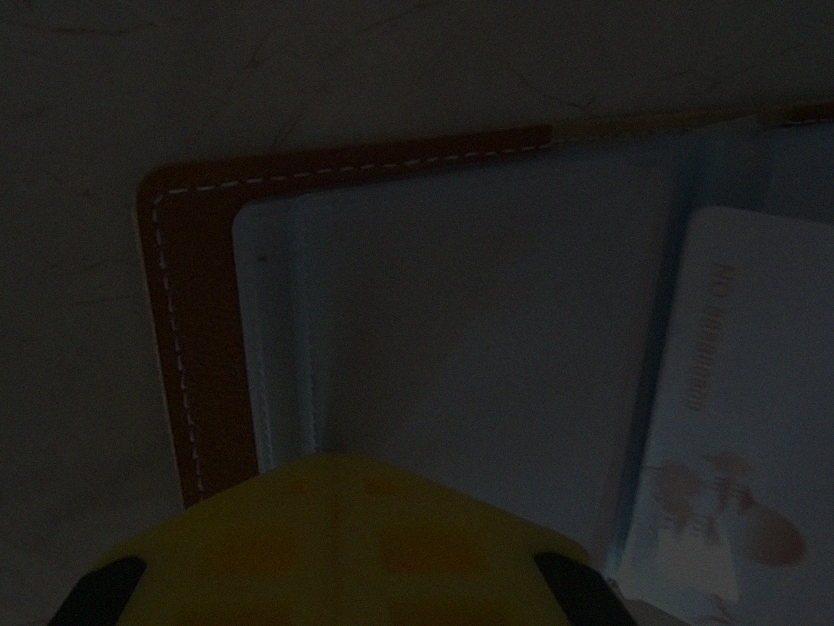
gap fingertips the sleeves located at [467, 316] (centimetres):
3.2
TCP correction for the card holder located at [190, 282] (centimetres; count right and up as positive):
[-1.9, +3.3]
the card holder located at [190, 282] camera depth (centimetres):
8.1
